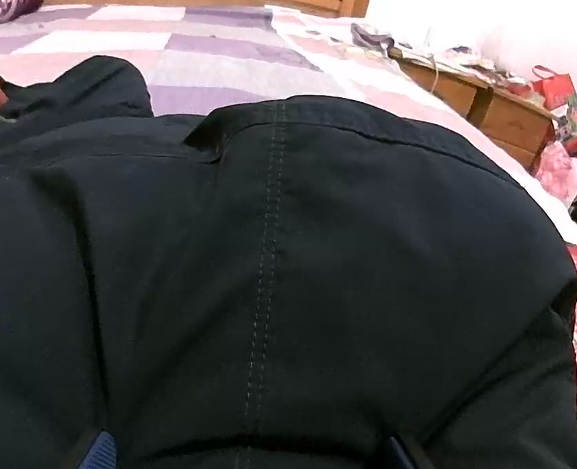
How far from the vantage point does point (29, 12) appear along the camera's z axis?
1.218 metres

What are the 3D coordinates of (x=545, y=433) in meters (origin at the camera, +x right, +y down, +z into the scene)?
(0.081, 0.055, 0.101)

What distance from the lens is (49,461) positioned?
8.8 cm

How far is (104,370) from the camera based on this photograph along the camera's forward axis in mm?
106

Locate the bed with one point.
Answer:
(196,46)

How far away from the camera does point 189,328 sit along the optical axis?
11.0 centimetres

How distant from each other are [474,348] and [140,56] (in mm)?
708

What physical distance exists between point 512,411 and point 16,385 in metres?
0.147

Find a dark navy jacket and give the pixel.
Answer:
(141, 274)

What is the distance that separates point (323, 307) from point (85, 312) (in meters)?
0.070

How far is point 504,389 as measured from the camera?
11.2cm

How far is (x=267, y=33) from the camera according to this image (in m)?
1.177

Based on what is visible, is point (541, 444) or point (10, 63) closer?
point (541, 444)

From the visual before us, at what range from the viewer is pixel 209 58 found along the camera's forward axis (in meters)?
0.696

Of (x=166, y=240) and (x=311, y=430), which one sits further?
(x=166, y=240)

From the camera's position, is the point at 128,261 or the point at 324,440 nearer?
the point at 324,440

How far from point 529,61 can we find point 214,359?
2.218 m

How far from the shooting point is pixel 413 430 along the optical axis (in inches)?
4.14

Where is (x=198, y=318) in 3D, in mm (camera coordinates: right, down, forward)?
(-24, 22, 111)
